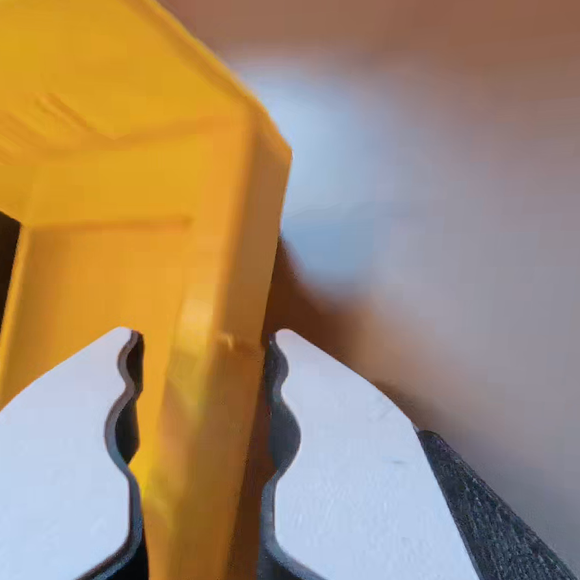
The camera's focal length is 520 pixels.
Nearer to camera: the spot at pixel column 63, row 155, or the spot at pixel column 46, row 257?
The spot at pixel column 63, row 155.

From the camera's point of view, which is nearer: the spot at pixel column 79, row 506 or the spot at pixel column 8, row 169?
The spot at pixel column 79, row 506.

For this image, determine the depth of the spot at pixel column 314, row 92.
21 centimetres.

Tell me the distance from the viewpoint to the spot at pixel column 58, row 220.
22 centimetres.

Kindly provide the distance between the spot at pixel column 79, row 506 and the spot at pixel column 58, row 220.
18 centimetres.

distance from camera to the spot at pixel column 53, row 354?
21 centimetres.

Compute the norm of the vector from the spot at pixel column 53, row 354 to the spot at pixel column 63, row 155.
8 centimetres.

